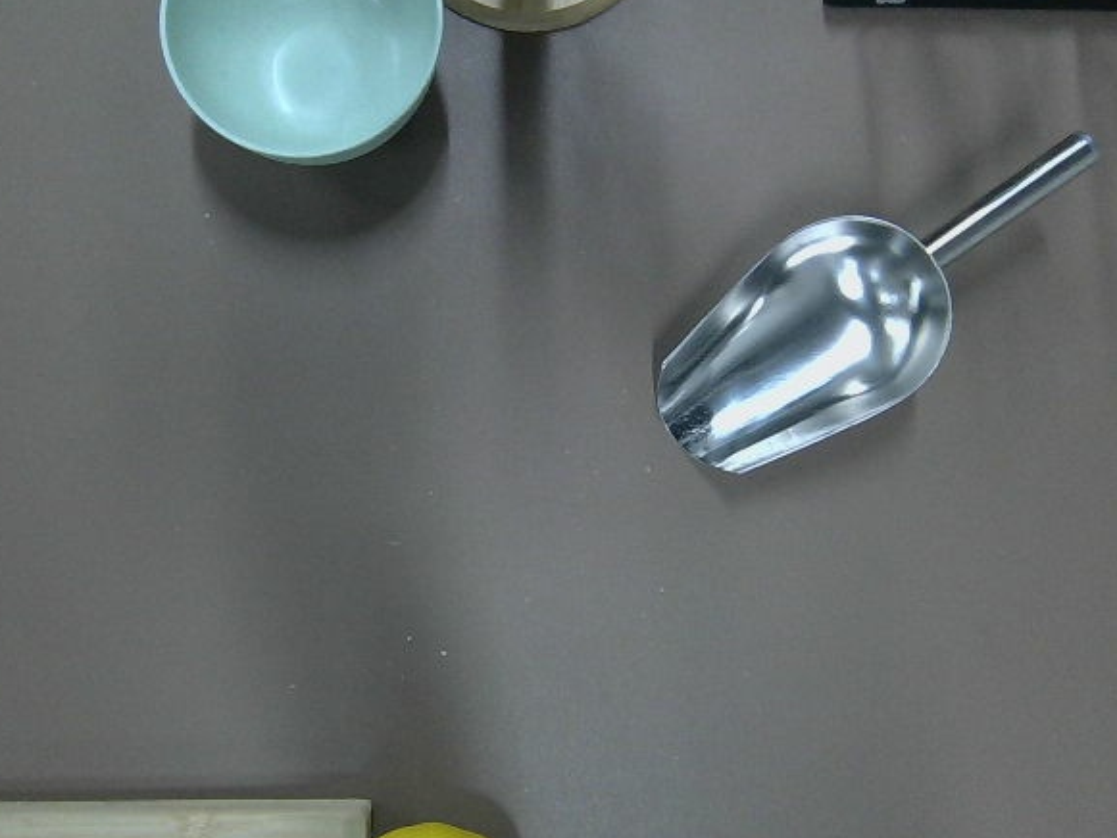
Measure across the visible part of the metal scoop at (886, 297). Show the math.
True size ≈ 8.8 cm
Opposite edges: (846, 217), (926, 377)
Size in the image = √((926 − 846)² + (377 − 217)²) = 179 px
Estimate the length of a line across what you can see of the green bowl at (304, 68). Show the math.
True size ≈ 12.5 cm
Opposite edges: (170, 70), (433, 70)
Size in the image = 433 − 170 = 263 px
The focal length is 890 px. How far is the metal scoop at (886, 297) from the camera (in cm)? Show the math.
Distance from the camera = focal length × true size / size in the image = 890 × 8.8 / 179 = 43.8 cm
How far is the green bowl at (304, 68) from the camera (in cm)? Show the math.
Distance from the camera = focal length × true size / size in the image = 890 × 12.5 / 263 = 42.3 cm
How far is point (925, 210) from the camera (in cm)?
47.7
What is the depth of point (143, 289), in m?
0.470
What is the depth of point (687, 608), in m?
0.463
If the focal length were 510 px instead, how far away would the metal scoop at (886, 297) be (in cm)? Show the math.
Distance from the camera = focal length × true size / size in the image = 510 × 8.8 / 179 = 25.1 cm
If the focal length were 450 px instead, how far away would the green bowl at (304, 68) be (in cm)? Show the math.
Distance from the camera = focal length × true size / size in the image = 450 × 12.5 / 263 = 21.4 cm
